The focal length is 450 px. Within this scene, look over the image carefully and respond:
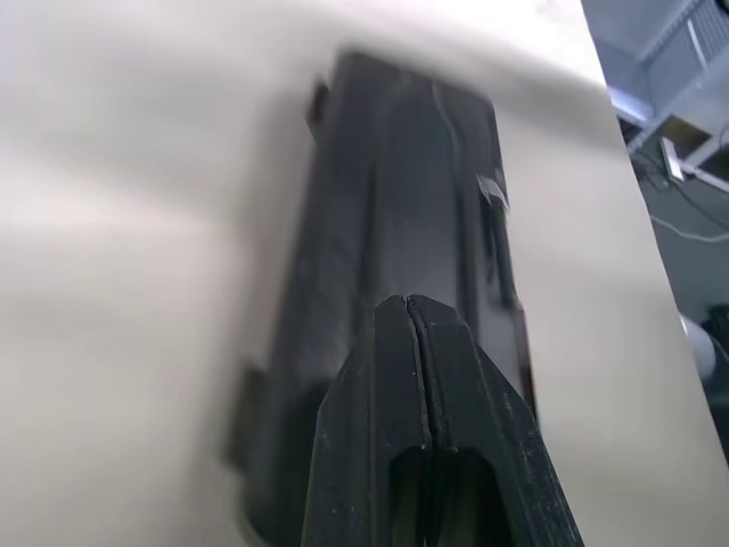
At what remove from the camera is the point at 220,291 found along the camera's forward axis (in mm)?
143

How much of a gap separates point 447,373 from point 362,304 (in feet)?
0.215

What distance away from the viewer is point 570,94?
0.311m

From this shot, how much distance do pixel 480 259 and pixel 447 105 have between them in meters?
0.081

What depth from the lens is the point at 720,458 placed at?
183mm

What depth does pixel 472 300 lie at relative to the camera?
0.144 metres

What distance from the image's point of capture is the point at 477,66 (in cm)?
28.4

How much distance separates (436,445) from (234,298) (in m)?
0.101

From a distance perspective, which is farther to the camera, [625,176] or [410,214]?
[625,176]

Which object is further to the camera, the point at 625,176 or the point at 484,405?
the point at 625,176

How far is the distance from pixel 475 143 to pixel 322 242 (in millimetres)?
91

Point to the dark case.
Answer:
(399, 194)

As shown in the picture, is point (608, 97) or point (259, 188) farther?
point (608, 97)

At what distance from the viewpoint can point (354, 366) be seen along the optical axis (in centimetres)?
6.9

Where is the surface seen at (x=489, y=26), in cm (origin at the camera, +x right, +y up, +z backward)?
(9.1, 18.2, -32.1)

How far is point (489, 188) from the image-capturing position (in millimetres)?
175

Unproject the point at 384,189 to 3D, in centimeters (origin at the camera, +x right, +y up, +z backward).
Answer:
(0.7, 3.0, -15.4)

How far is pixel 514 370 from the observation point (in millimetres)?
144
